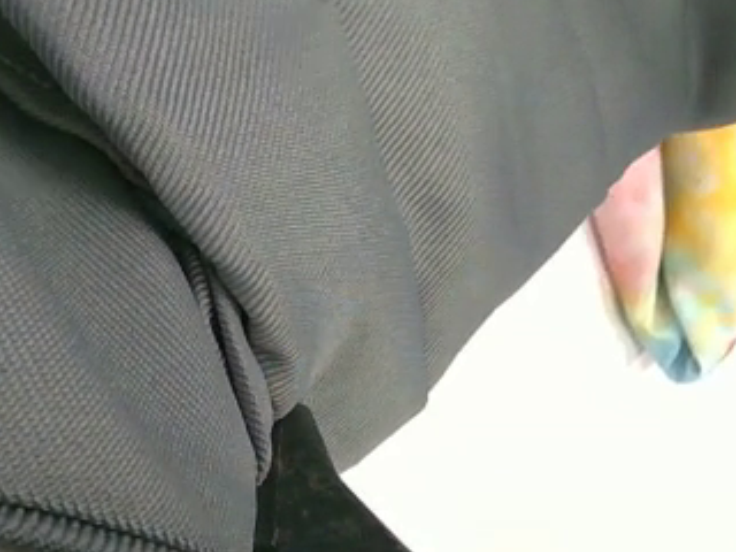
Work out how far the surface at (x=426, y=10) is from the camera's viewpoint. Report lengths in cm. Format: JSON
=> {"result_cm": 13.7}
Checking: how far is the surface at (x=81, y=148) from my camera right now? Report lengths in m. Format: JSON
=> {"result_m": 0.104}
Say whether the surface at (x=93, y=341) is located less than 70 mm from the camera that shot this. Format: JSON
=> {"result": false}
